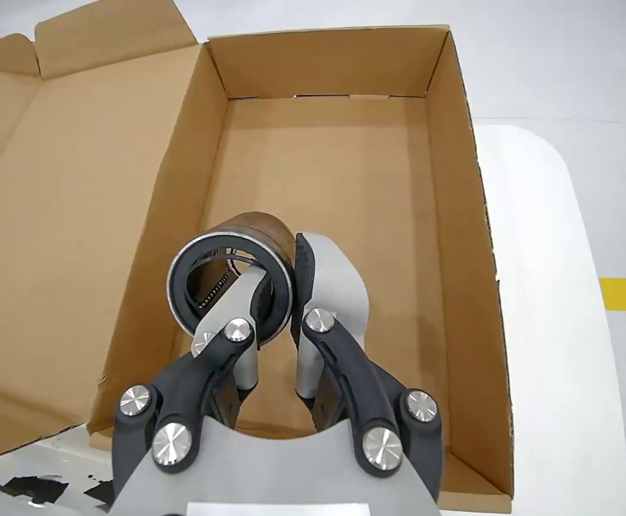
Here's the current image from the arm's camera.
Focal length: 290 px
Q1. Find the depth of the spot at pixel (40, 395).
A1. 0.156 meters

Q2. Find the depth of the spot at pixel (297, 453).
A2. 0.060 meters

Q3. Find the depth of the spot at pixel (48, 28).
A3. 0.243 meters

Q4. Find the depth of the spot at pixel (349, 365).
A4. 0.078 meters

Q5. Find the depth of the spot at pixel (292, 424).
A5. 0.196 meters

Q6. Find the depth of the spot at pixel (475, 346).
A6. 0.172 meters

